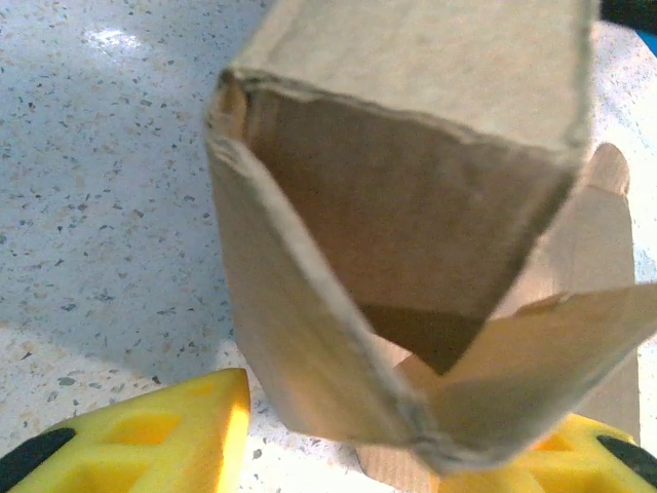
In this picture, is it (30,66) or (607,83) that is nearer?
(30,66)

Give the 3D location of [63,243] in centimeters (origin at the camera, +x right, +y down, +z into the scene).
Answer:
(-10.3, -0.1, 15.3)

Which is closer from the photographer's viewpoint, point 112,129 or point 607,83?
point 112,129

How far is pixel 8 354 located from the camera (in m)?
0.136

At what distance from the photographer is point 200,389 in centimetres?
8.0

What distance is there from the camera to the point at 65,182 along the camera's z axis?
0.161 m

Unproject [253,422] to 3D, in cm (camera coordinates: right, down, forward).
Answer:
(-3.0, 7.0, 15.8)

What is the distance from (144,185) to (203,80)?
6.7cm

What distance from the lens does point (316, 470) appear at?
0.527ft

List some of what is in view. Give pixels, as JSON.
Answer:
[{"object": "box", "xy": [411, 205]}]

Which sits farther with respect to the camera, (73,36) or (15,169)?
(73,36)

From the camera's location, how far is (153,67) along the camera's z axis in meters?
0.193

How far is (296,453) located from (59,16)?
8.72 inches

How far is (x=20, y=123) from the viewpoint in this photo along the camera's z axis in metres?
0.162

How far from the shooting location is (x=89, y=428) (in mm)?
64

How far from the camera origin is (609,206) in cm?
29.3

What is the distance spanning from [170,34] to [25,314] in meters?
0.150

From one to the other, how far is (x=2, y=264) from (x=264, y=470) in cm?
12.4
